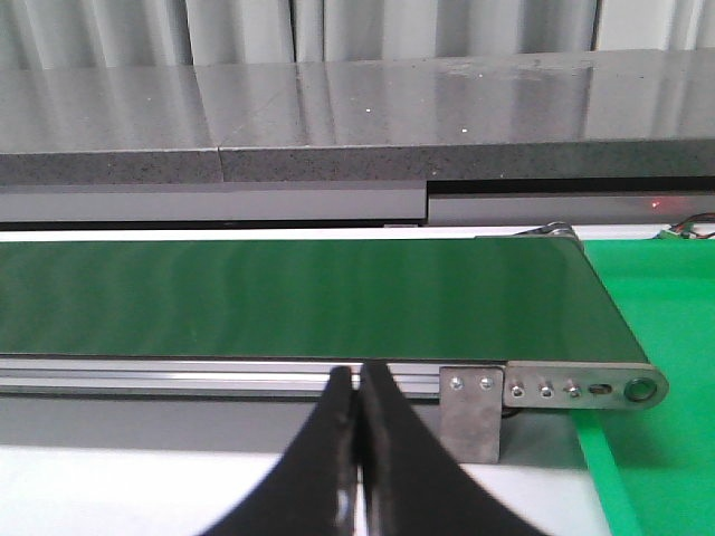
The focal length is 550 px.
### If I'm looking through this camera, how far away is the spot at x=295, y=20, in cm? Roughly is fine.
108 cm from the camera.

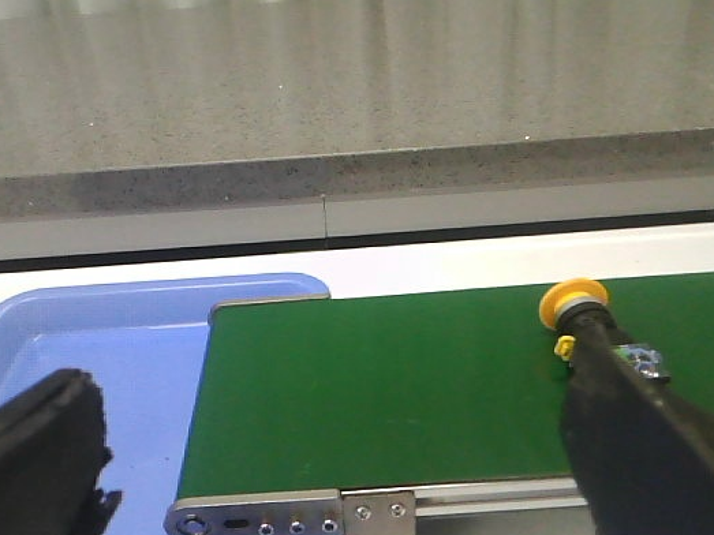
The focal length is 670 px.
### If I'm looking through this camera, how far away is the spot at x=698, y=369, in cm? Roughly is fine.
37 cm from the camera.

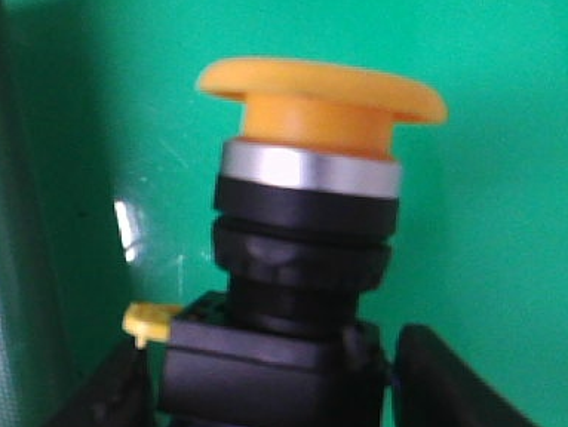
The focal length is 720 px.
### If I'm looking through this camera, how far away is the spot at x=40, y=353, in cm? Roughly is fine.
17 cm from the camera.

